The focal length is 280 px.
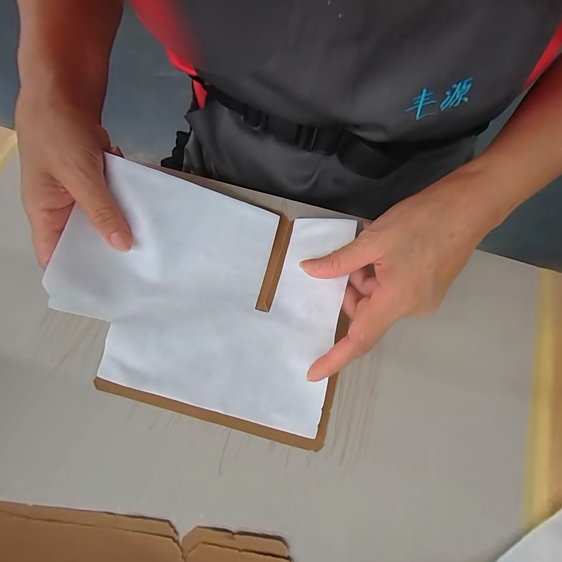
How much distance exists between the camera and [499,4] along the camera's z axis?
140mm

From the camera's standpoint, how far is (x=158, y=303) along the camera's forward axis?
9.72 inches

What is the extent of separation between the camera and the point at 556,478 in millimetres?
213

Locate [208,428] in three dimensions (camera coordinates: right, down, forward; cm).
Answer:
(-5.7, 11.7, 22.5)

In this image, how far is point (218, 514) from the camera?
0.681ft

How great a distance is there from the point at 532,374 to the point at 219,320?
26.6 cm

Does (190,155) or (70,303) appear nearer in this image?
(70,303)

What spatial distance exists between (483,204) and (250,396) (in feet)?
0.697

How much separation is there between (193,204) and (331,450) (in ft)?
0.754

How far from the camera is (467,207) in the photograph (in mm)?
173

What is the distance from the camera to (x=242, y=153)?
300 millimetres

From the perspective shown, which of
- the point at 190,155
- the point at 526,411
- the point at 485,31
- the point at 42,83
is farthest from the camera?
the point at 190,155

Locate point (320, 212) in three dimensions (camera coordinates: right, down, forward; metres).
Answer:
(0.039, -0.067, 0.279)

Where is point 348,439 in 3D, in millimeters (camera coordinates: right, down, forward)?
(53, 124, 224)

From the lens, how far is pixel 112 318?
0.237m

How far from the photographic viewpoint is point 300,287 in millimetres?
251

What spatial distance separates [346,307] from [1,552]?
31.3 centimetres

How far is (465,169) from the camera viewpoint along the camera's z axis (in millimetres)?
183

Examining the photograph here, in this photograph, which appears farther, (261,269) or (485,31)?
(261,269)

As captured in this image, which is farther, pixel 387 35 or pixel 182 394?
pixel 182 394

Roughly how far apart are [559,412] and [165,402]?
1.036 ft

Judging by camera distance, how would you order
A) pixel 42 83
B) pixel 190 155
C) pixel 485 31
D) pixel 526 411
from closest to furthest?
pixel 485 31
pixel 42 83
pixel 526 411
pixel 190 155

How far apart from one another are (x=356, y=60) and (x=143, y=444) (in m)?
0.304
